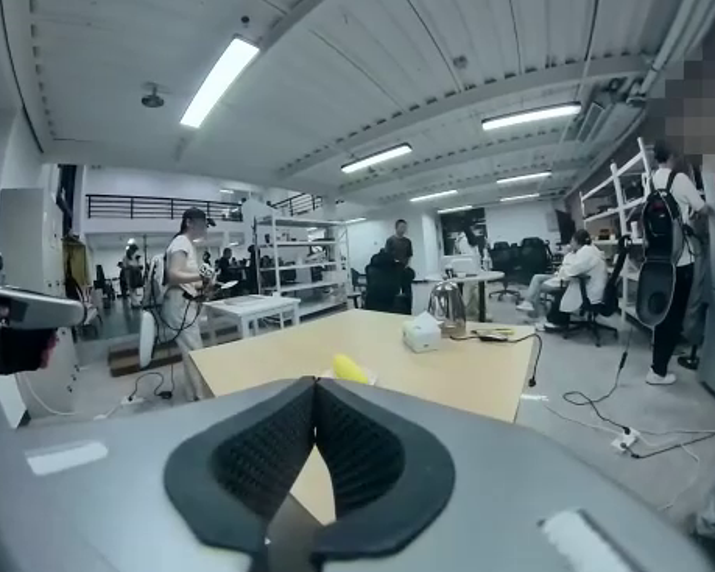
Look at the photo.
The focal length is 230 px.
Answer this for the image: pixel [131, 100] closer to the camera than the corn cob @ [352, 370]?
No.
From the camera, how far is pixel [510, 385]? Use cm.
~51.1 centimetres.
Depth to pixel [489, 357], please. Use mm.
~675 millimetres.
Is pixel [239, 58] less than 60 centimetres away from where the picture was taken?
No.
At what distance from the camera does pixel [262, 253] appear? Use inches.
~155.0 inches.
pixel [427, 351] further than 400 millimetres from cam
Yes.
